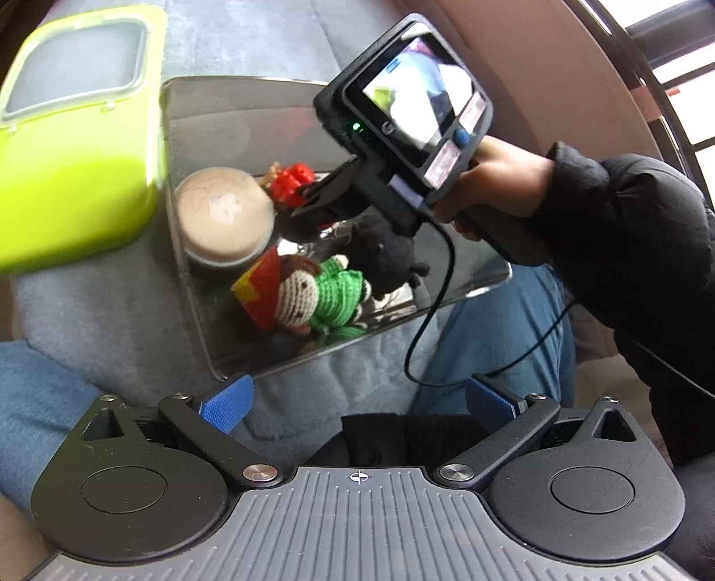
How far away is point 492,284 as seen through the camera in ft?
1.339

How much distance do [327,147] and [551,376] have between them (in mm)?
398

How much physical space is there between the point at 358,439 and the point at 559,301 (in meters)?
0.350

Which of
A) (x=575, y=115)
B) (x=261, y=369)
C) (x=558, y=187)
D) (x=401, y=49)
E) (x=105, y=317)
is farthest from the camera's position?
(x=575, y=115)

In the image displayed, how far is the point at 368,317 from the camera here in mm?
377

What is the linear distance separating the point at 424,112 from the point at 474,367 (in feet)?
0.908

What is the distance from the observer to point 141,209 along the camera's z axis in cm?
25.7

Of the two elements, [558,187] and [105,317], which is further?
[105,317]

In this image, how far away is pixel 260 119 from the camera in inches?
14.22

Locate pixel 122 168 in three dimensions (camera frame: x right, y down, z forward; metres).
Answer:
(-0.229, -0.125, 0.246)

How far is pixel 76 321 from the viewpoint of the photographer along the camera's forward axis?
0.222 meters

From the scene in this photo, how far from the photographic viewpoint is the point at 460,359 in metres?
0.362

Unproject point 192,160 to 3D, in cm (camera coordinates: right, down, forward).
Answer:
(-18.1, -14.8, 30.7)

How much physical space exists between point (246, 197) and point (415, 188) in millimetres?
196

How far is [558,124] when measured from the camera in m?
0.503

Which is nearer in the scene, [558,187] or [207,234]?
[558,187]

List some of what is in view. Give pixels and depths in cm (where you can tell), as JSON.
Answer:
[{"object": "lime box", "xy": [76, 179]}, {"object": "black plush", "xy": [388, 255]}, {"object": "round cream disc", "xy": [224, 215], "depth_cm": 28.4}, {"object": "black sleeve", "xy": [625, 250]}, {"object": "shiny tray", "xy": [215, 116], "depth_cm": 32.9}, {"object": "crochet doll", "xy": [309, 295], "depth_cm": 28.6}]

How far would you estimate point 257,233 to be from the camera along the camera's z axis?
301 millimetres
